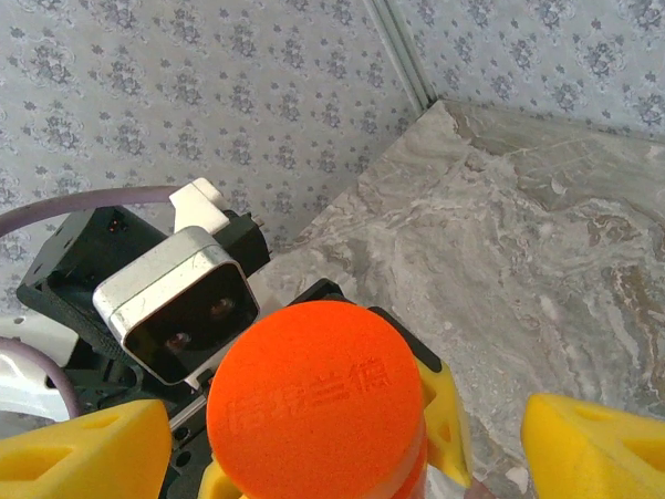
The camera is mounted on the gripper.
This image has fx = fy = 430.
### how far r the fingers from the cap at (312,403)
It's 8 mm.

